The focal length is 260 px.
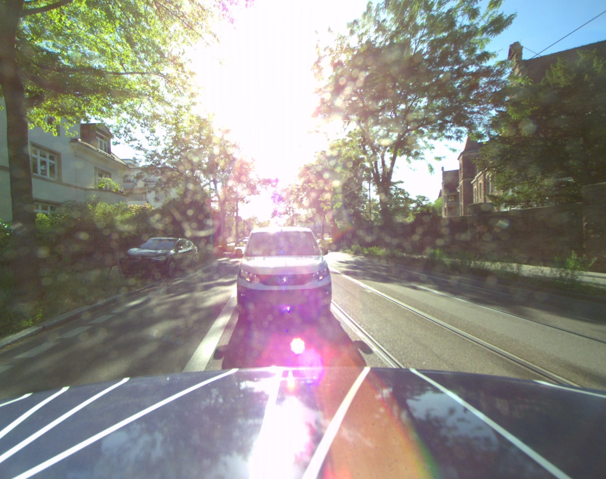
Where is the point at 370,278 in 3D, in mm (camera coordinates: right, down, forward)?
(2488, 1502, 10157)

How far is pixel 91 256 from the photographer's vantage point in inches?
430

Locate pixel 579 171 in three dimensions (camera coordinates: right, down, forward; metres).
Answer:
(14.05, -3.49, 14.59)

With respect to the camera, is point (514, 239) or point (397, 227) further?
point (397, 227)

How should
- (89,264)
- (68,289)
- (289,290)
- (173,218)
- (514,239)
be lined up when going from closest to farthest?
(289,290) → (68,289) → (89,264) → (514,239) → (173,218)

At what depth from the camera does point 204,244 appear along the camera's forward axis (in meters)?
32.2

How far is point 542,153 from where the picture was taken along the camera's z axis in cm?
1382

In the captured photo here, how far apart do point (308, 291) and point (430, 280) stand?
23.2 ft

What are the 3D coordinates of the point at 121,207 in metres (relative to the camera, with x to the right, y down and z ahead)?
(-13.45, -2.37, 17.69)

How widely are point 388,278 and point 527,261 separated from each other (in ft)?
19.0

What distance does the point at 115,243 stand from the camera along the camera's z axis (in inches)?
500

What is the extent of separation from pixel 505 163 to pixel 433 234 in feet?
16.7

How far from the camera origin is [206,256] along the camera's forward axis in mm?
16690

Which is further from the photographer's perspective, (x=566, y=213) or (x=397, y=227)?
(x=397, y=227)

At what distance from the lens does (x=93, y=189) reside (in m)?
18.0

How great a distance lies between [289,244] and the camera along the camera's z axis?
6.31 m

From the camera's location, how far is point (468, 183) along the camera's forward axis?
2306 inches

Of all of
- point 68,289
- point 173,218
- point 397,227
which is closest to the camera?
point 68,289

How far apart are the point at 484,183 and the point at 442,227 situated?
36.8 metres

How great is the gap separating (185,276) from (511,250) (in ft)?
46.6

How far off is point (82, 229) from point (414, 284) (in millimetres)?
13571

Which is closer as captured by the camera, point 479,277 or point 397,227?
point 479,277

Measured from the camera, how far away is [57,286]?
5.45 meters
